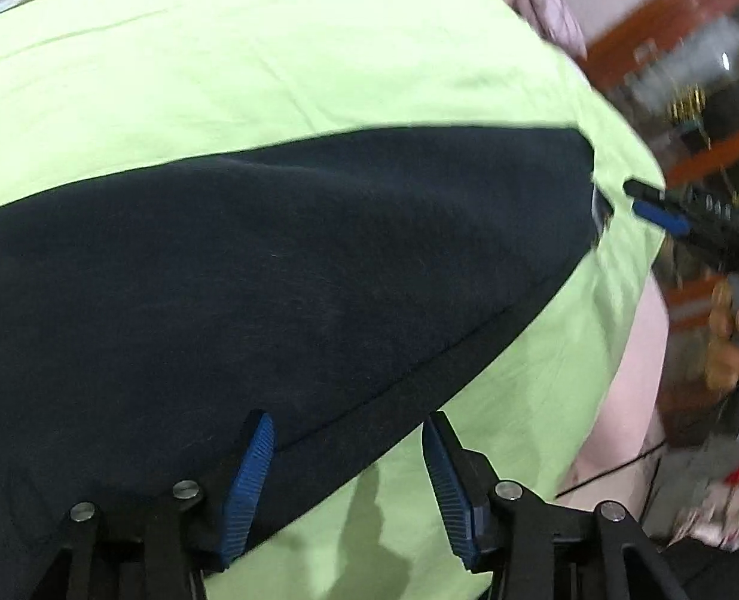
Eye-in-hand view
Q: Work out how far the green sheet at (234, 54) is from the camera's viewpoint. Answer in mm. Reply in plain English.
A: 197mm, roughly.
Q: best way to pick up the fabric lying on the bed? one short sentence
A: Pinch a single edge or corner between the fingers and lift slowly so it doesn't bunch up or drag the sheet.
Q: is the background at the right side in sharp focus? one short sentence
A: No, the background on the right is blurry.
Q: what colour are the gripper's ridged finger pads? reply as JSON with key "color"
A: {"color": "blue"}
